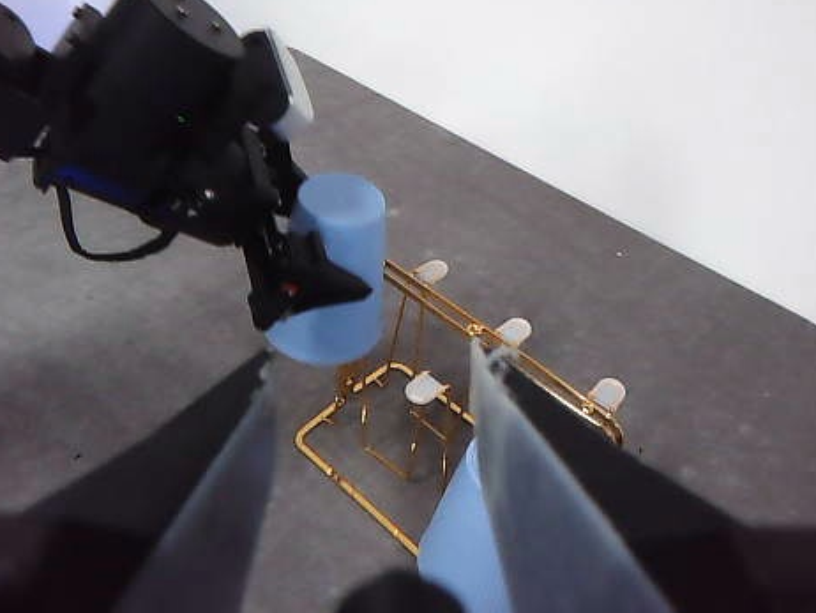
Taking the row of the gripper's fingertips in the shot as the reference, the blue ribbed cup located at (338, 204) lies above it.
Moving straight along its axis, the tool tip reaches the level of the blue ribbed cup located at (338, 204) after 28.3 centimeters.
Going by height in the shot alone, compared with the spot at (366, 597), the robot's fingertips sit higher.
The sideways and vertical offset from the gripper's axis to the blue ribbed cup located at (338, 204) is 2.7 centimeters to the left and 7.6 centimeters down.
